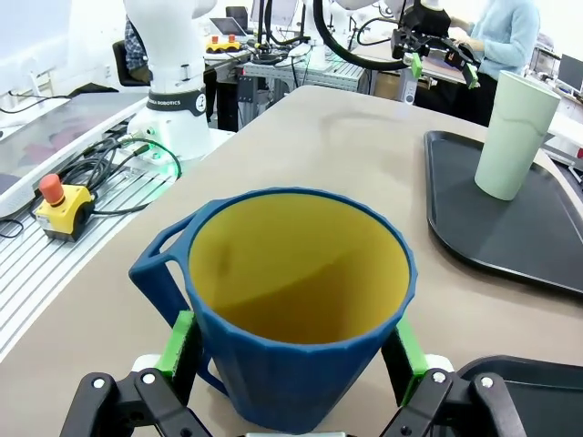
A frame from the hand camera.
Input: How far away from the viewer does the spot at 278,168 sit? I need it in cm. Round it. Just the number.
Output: 39
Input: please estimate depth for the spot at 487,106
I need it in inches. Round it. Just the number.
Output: 56
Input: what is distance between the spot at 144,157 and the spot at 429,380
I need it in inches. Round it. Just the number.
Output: 26
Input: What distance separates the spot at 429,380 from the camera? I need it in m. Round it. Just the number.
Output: 0.09
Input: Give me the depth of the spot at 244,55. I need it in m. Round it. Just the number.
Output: 1.60
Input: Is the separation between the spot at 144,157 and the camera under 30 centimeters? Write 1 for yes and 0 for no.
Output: 0
